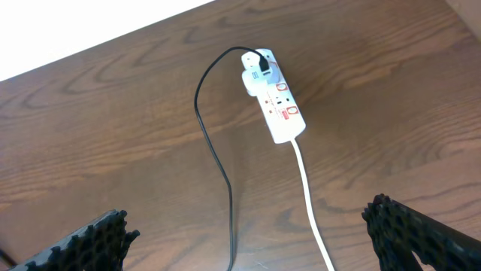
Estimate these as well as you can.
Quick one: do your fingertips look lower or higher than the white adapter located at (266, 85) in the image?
lower
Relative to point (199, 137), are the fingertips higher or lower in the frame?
lower
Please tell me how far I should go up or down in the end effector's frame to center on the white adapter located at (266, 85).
down by 38 mm
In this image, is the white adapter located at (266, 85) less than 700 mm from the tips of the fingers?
yes
